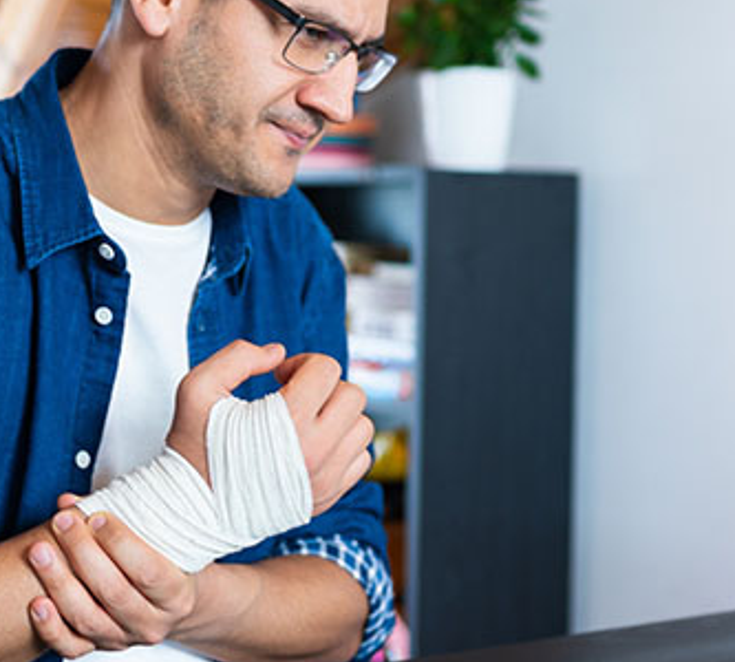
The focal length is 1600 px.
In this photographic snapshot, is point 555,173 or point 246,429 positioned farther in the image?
point 555,173

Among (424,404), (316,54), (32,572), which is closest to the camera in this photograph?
(32,572)

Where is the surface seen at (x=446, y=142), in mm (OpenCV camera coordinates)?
(162, -384, 3247)

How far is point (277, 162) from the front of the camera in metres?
1.51

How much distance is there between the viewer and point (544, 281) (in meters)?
3.34

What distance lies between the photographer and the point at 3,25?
11.5 feet

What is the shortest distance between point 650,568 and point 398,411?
66cm

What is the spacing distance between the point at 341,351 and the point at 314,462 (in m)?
0.50

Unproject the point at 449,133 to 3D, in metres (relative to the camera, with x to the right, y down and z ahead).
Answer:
(0.17, -0.40, 3.24)

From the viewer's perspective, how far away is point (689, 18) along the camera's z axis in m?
3.13

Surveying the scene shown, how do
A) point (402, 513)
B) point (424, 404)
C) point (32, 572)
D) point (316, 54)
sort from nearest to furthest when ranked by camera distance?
1. point (32, 572)
2. point (316, 54)
3. point (424, 404)
4. point (402, 513)

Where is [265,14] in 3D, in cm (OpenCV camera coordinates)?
(-9, -29, 147)

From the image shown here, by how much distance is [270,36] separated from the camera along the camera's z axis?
148 cm

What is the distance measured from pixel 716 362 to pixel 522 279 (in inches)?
17.4

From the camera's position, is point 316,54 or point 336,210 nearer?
point 316,54

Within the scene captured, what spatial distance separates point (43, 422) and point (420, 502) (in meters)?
1.80

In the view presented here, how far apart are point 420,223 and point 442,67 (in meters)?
0.33

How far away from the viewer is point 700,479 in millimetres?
3143

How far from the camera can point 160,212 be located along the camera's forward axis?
1575 mm

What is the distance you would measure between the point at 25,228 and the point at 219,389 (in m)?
0.31

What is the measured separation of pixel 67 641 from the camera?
1.24 meters

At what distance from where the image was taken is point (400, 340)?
3.44 meters

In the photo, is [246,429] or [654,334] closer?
[246,429]
